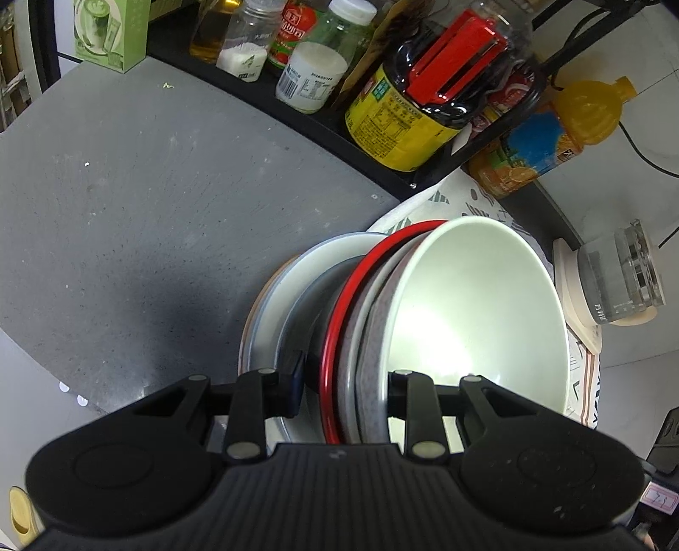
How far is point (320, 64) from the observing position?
0.788 feet

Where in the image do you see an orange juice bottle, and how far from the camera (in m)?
[551,136], 0.291 m

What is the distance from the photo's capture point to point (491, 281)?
0.182 meters

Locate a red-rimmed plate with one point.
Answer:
(339, 322)

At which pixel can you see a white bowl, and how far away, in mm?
(479,305), 194 mm

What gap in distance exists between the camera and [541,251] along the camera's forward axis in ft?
1.435

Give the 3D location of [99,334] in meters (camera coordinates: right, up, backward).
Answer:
(-0.164, -0.036, -0.172)

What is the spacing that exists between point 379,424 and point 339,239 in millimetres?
143

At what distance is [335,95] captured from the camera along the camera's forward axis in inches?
11.42

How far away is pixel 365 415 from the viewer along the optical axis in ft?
0.331

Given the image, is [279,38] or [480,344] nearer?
[480,344]

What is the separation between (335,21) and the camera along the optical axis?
0.201 metres

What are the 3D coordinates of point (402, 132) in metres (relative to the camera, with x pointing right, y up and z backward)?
(0.059, 0.133, -0.254)

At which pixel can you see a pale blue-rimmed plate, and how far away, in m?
(271, 314), 0.184 m

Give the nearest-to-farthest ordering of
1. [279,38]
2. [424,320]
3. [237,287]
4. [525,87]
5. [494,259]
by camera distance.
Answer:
[494,259] → [424,320] → [237,287] → [279,38] → [525,87]

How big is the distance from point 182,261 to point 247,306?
6.0cm

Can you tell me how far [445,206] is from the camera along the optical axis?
35.5 cm

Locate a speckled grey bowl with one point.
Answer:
(373,339)

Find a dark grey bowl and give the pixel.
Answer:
[310,314]

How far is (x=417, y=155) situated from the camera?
0.278 m

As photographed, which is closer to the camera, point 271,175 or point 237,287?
point 237,287

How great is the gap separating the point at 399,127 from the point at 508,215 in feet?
0.873

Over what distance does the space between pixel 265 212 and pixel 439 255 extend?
0.491 ft
